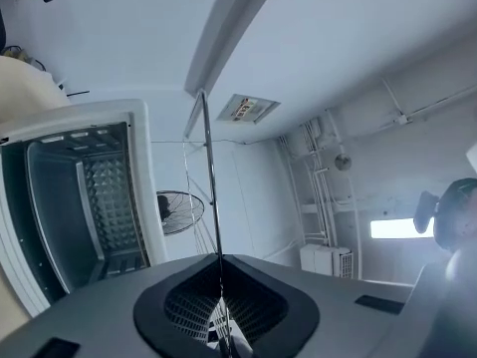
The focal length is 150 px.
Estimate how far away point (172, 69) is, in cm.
93.7
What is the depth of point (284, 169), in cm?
244.5
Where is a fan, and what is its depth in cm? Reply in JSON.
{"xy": [177, 210], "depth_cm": 130.7}
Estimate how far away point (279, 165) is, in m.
2.421
